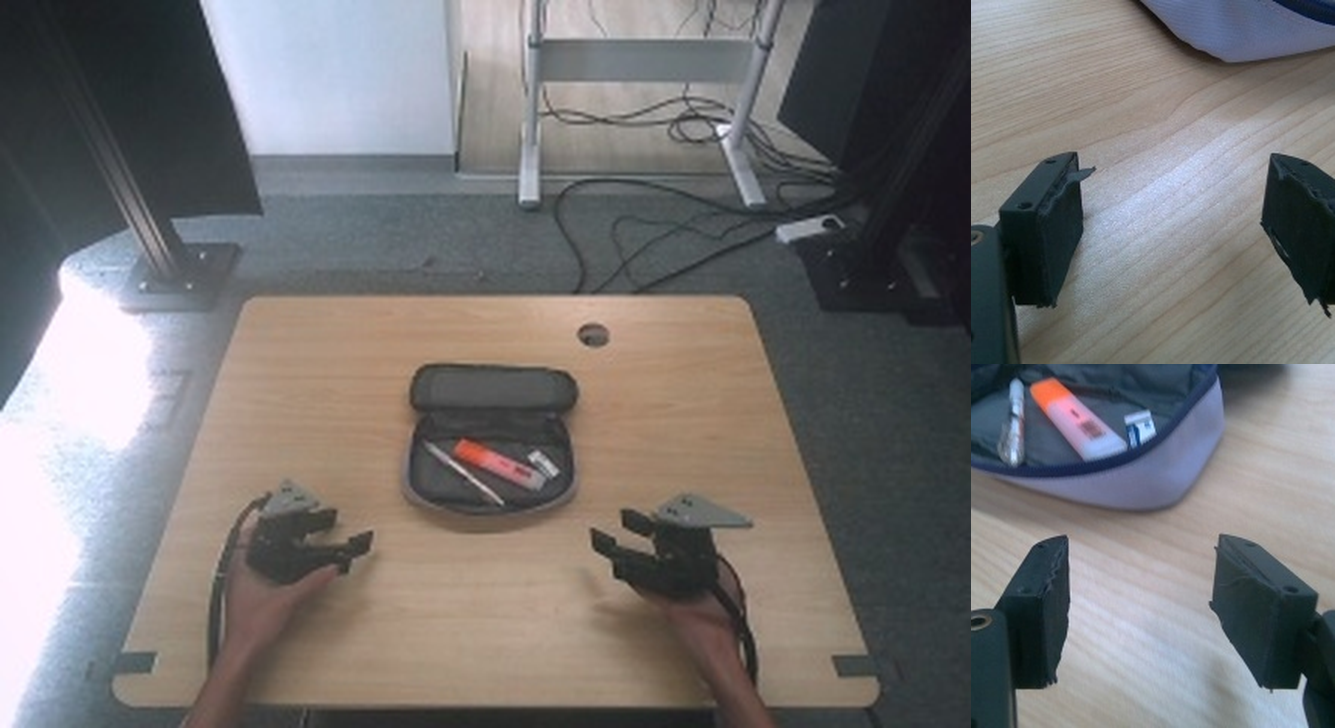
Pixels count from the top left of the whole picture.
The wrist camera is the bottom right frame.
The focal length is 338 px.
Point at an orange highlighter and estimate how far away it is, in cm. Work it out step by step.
Position in the image: (1078, 417)
Endpoints: (1063, 434), (1087, 407)
Span in pixels = sqrt((1087 - 1063)^2 + (434 - 407)^2) = 36 px
True span: about 2.4 cm
Distance = focal length * true span / span in pixels = 338 * 2.4 / 36 = 22.5 cm
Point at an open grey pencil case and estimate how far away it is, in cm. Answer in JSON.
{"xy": [1128, 471], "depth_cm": 15.9}
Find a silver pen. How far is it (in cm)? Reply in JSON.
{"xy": [1014, 420], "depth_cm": 24.0}
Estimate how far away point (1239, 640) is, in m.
0.085
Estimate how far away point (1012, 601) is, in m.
0.070
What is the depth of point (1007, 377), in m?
0.300
